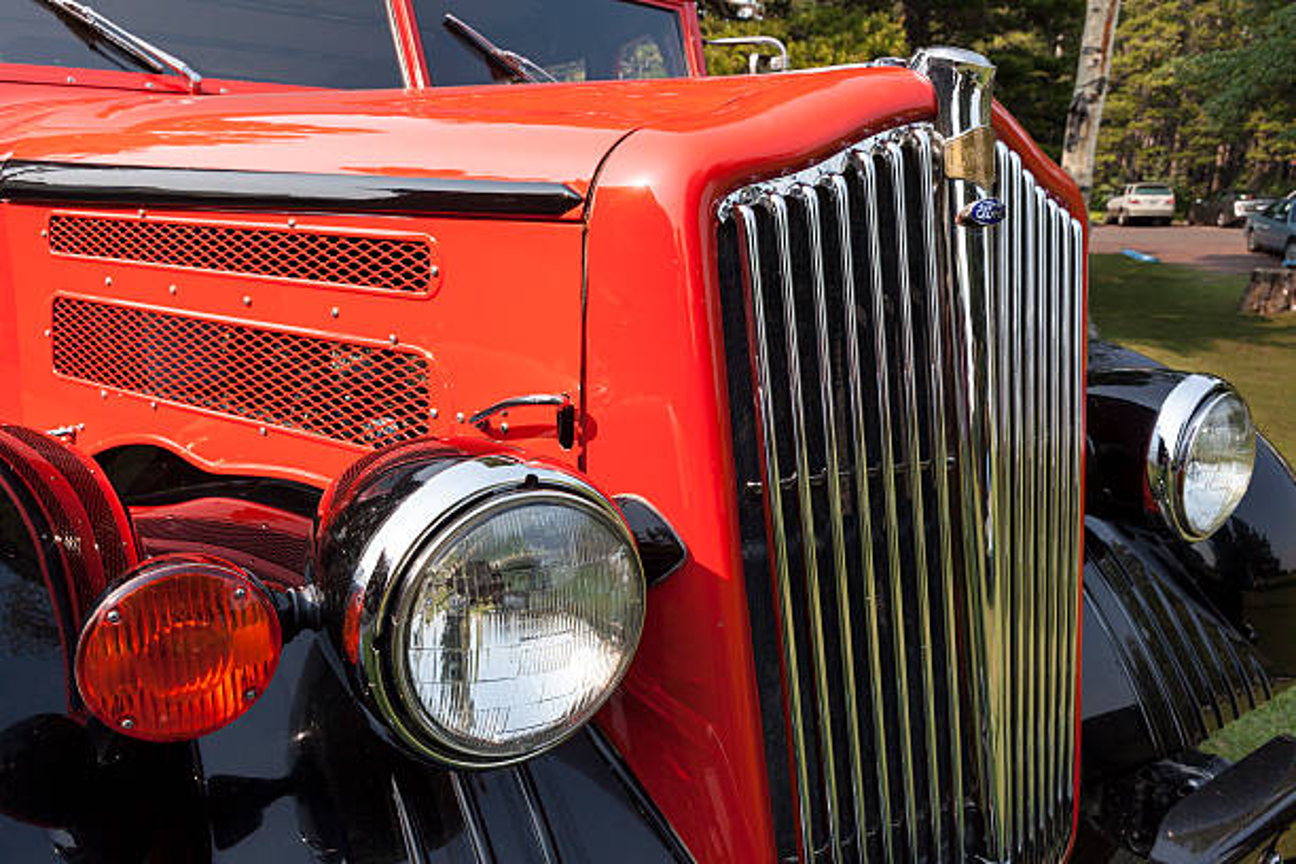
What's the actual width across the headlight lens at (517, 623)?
About 0.18 meters
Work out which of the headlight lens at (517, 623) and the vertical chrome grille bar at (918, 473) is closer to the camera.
The headlight lens
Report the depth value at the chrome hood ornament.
About 1.29 meters
